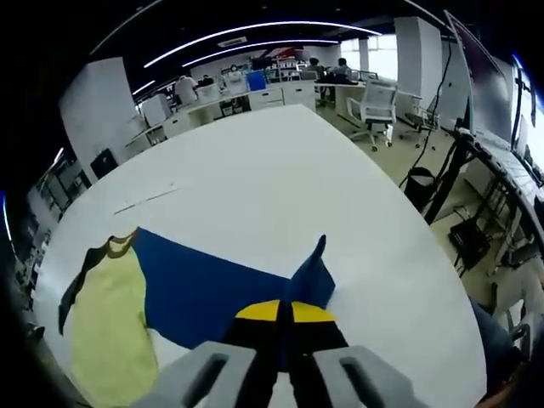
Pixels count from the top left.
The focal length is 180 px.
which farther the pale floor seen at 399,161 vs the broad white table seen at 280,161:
the pale floor
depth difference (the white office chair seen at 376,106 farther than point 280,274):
1.35 m
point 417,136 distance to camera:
2.27 m
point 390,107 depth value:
1.58 m
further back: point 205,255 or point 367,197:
point 367,197
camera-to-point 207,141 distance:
0.60 m
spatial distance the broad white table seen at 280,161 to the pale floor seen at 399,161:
2.06 m
